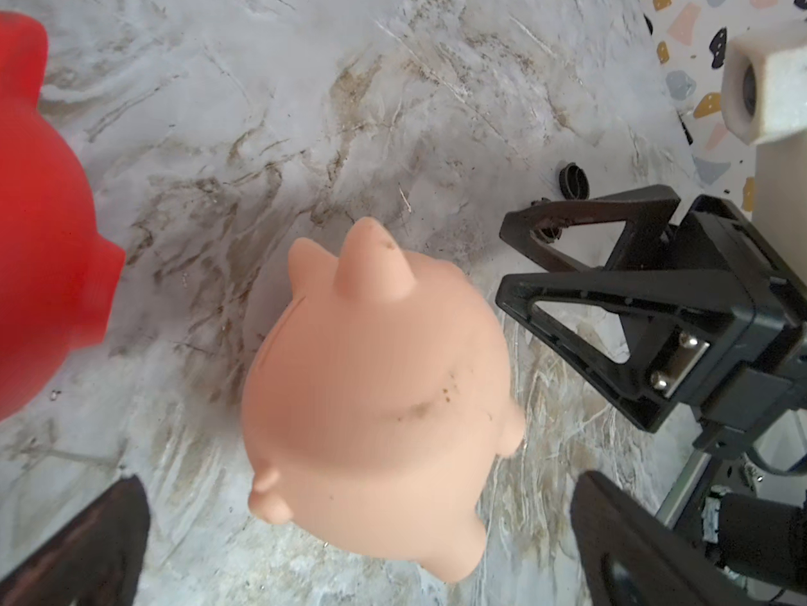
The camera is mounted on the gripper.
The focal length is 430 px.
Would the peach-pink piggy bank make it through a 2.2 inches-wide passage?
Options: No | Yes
No
